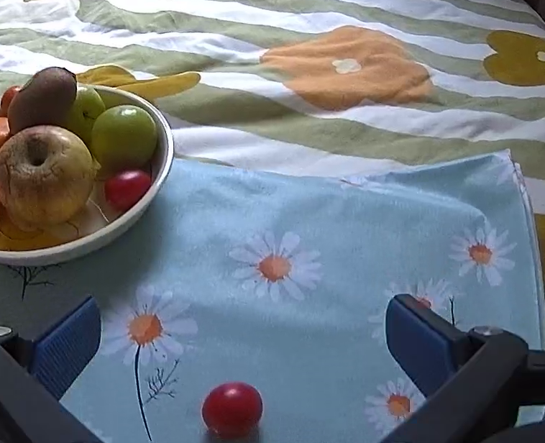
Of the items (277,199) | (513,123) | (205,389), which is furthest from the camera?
(513,123)

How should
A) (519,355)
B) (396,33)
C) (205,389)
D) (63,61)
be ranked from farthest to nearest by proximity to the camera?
(396,33) → (63,61) → (205,389) → (519,355)

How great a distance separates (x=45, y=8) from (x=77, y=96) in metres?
0.757

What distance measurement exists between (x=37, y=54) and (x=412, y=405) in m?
0.898

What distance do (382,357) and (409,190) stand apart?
163 mm

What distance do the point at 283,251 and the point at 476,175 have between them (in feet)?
0.587

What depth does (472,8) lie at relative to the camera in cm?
106.1

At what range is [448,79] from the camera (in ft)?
2.798

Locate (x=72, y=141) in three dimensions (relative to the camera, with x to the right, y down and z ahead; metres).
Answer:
(-0.137, -0.054, 0.347)

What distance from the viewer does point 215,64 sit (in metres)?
0.866

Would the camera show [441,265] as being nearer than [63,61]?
Yes

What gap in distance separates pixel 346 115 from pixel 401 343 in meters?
0.680

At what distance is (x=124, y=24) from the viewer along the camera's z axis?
963mm

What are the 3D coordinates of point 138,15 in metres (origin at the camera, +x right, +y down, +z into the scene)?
(-0.262, -0.404, 0.977)

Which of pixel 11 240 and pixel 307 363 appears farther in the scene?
pixel 11 240

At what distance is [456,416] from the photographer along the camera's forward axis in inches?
2.73

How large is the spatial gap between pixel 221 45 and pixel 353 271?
658 millimetres

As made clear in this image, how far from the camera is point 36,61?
876 mm

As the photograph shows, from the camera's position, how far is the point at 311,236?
383 mm

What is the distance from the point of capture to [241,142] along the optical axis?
0.725m

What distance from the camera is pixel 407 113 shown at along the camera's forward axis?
0.778 metres

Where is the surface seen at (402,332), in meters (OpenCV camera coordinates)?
(0.031, 0.027, 0.125)

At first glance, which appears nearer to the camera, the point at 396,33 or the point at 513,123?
the point at 513,123
